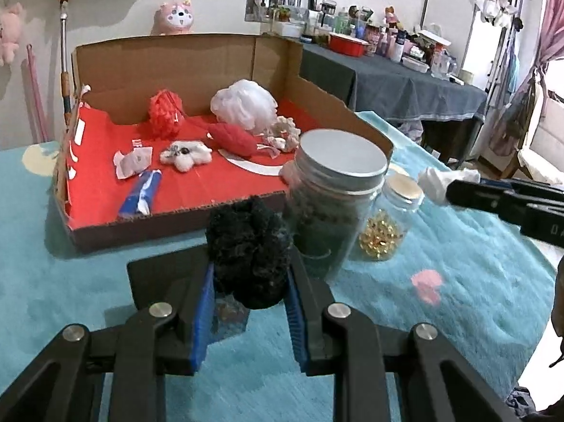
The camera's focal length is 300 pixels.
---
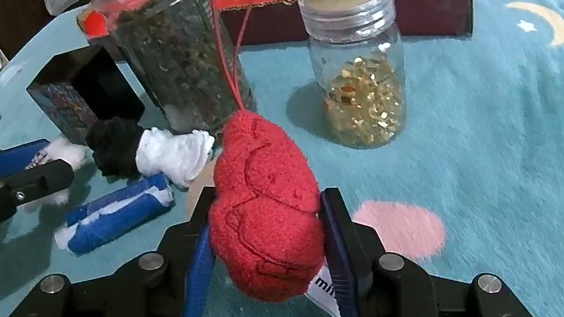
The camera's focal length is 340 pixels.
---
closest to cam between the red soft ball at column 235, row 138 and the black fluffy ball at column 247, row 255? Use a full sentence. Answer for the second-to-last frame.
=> Looking at the red soft ball at column 235, row 138 and the black fluffy ball at column 247, row 255, the camera sits closer to the black fluffy ball.
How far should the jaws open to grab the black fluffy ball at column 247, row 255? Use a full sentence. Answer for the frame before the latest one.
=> Measured across, the black fluffy ball at column 247, row 255 comes to 2.9 cm.
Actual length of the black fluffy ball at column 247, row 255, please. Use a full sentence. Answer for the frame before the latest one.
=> The real-world length of the black fluffy ball at column 247, row 255 comes to approximately 4.2 cm.
